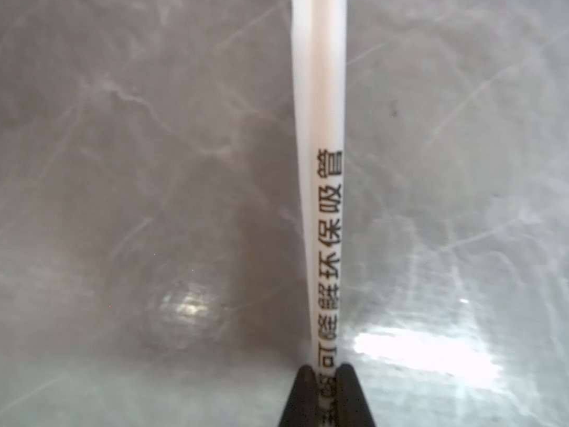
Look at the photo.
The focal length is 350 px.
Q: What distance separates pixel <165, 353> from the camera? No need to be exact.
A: roughly 11 cm
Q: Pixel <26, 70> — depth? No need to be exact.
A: roughly 10 cm
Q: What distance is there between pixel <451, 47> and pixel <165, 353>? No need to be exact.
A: roughly 12 cm
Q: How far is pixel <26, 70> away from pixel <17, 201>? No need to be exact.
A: roughly 3 cm
